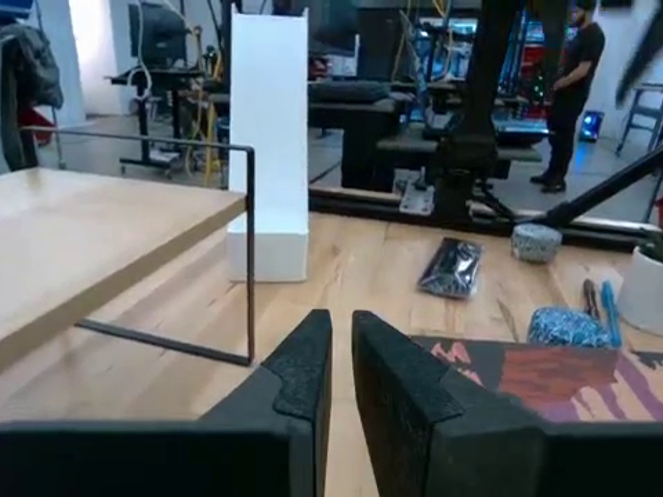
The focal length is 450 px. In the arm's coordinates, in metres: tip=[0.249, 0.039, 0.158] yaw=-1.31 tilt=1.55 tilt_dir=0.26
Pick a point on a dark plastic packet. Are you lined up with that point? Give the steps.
Dark plastic packet: at (448, 280)
Where the gripper would land, going straight down: below the image
Offset right in the image ≈ 0.165 m
Offset up in the image ≈ 0.385 m
Image right, in the arm's axes = (cos(yaw), sin(yaw)) = (cos(-1.31), sin(-1.31)) = (0.258, -0.966)
Image up, in the arm's axes = (-sin(yaw), cos(yaw)) = (0.966, 0.258)
Move = offset right × image right + offset up × image up = 0.165 × (0.258, -0.966) + 0.385 × (0.966, 0.258) = (0.414, -0.060) m
Goal = tip + move = (0.249, 0.039) + (0.414, -0.060) = (0.663, -0.021) m
Length of the move = √(0.414² + (-0.060)²) = 0.418 m
Lined up (within 0.02 m)? 0.418 ≥ 0.02, so no
